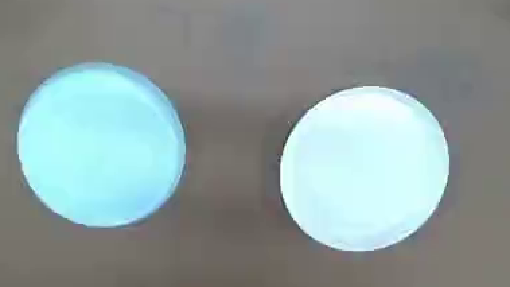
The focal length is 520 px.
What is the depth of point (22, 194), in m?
0.58
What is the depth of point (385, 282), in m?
0.62
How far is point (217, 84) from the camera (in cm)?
54.9
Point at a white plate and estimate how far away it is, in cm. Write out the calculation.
Location: (365, 162)
Endpoints: (280, 168), (448, 168)
Size in pixels = 448 - 280 = 168 px
Physical size: about 18.3 cm
Distance = focal length * physical size / size in pixels = 520 * 18.3 / 168 = 56.6 cm
